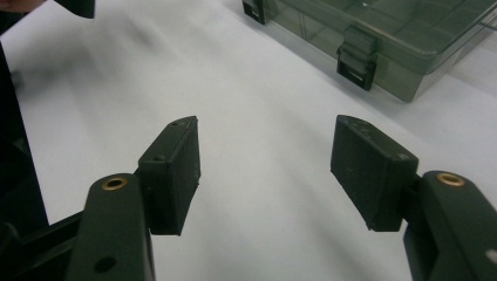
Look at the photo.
**Looking at the picture, what's the actual width of the black latch at (356,67), in centimetres? Leave out the unit.**
2.5

**Say how far the box at (397,41) is from the black latch at (356,67). I need it in centimetres. Leave out the unit.**
3.0

**Which is the far one, the box or the black latch at (356,67)?**
black latch

